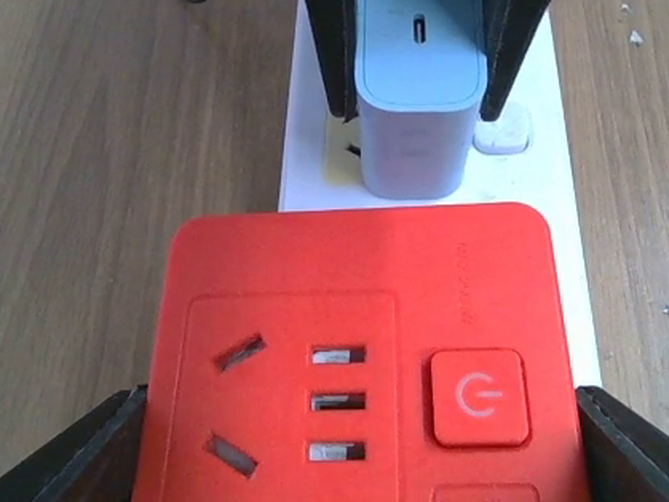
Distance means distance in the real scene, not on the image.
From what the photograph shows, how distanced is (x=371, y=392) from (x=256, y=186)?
0.129 metres

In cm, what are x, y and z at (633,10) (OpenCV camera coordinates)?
(10.7, -8.6, 21.4)

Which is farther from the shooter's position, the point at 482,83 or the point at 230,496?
the point at 482,83

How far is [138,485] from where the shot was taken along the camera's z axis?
0.085 m

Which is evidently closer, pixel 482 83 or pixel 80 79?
pixel 482 83

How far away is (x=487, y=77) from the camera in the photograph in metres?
0.134

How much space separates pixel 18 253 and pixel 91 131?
4.8 cm

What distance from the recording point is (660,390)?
0.166 metres

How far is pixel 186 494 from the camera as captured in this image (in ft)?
0.274

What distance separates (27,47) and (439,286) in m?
0.215

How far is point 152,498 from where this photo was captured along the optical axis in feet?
0.276

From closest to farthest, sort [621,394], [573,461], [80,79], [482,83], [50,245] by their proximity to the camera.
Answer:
1. [573,461]
2. [482,83]
3. [621,394]
4. [50,245]
5. [80,79]

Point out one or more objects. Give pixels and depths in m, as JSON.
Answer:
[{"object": "red plug", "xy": [360, 374], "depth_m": 0.086}]

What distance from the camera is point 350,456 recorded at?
84 mm

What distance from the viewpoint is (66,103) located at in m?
0.225

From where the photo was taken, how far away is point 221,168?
207 millimetres

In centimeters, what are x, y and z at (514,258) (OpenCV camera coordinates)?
(2.6, 0.1, 9.0)

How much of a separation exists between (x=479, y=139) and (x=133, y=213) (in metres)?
0.113
